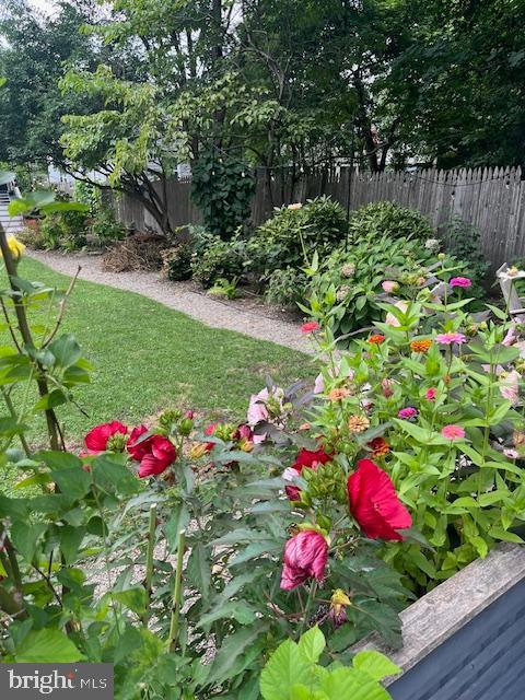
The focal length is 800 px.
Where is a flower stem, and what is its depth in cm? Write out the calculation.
Location: (150, 561)
Endpoints: (146, 625), (153, 503)
Size in pixels = sqrt((153 - 146)^2 + (625 - 503)^2) = 122 px
Real size ≈ 26.5 cm
Depth = focal length * real size / size in pixels = 800 * 26.5 / 122 = 173.8 cm
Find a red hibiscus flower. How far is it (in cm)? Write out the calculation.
Location: (376, 503)
Endpoints: (358, 462), (397, 540)
Size in pixels = sqrt((397 - 358)^2 + (540 - 462)^2) = 87 px
Real size ≈ 18.4 cm
Depth = focal length * real size / size in pixels = 800 * 18.4 / 87 = 169.2 cm
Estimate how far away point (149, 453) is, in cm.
185.5
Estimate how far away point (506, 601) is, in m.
1.91
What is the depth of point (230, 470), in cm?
200.9
